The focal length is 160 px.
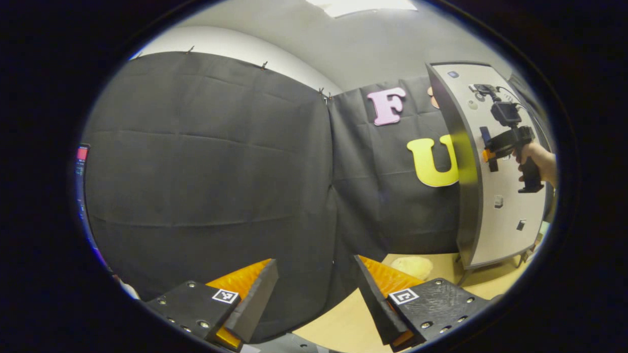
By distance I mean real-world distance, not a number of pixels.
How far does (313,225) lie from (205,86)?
3.102 feet

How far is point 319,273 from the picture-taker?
2.510ft

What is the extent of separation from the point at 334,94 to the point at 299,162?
761 mm

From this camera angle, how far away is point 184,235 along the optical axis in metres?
0.39

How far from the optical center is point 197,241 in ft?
1.38

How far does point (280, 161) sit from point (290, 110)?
370 millimetres

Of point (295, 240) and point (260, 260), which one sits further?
point (295, 240)

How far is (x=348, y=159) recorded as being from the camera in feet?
3.04

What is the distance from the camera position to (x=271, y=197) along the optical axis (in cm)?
67.7

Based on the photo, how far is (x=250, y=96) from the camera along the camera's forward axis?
0.67 m

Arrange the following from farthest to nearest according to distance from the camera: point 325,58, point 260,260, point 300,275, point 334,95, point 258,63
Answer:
point 325,58 > point 334,95 > point 258,63 > point 300,275 > point 260,260

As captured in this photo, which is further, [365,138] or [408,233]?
[365,138]

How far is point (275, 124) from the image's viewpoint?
0.76 metres

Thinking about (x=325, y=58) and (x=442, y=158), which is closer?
(x=442, y=158)

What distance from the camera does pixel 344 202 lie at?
3.020ft

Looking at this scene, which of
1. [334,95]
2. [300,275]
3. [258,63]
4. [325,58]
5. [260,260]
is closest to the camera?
[260,260]

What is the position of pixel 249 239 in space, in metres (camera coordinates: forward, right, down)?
(0.565, -0.260, 0.283)

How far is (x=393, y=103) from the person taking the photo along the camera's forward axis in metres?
0.82

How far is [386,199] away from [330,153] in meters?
0.47

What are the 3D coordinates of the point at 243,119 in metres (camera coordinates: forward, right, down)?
(0.632, -0.313, -0.287)

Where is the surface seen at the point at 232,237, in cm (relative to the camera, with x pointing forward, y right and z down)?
(52.0, -31.2, 26.3)

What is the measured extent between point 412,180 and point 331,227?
536mm

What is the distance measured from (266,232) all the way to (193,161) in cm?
43.4
